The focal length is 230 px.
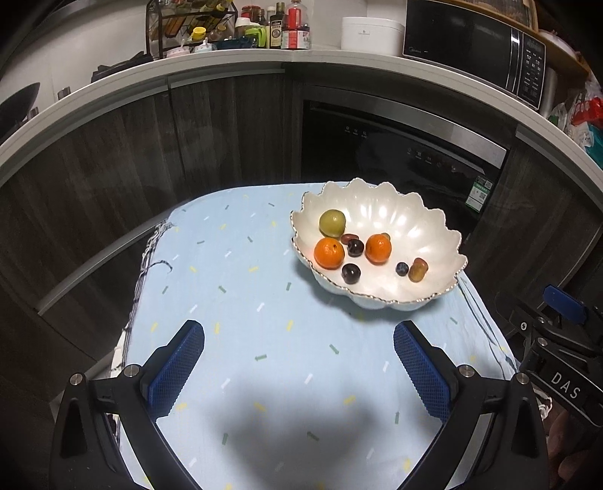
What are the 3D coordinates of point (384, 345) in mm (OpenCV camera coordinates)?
(115, 115, 270)

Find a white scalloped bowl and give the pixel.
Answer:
[422,226]

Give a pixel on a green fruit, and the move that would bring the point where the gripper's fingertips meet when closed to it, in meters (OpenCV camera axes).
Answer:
(332, 222), offset (0.060, -0.090, 0.244)

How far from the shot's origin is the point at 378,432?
0.190 meters

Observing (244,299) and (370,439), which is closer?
(370,439)

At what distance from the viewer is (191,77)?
0.373 metres

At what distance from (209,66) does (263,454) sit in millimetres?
714

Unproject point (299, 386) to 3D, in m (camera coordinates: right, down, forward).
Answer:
(0.004, 0.149, 0.236)

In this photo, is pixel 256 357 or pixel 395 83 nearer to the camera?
pixel 256 357

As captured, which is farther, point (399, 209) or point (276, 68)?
point (276, 68)

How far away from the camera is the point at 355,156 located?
60.8 cm

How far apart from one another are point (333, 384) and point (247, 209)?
1.205 ft

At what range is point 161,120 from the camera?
15.39 inches

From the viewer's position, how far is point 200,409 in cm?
20.5

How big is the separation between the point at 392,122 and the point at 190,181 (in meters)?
0.550

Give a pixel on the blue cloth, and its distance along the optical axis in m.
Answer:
(241, 301), 0.315 m

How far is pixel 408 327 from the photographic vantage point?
97 mm

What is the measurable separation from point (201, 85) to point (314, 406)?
65.5 cm

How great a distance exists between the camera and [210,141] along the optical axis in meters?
0.526

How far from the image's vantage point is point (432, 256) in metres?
0.355
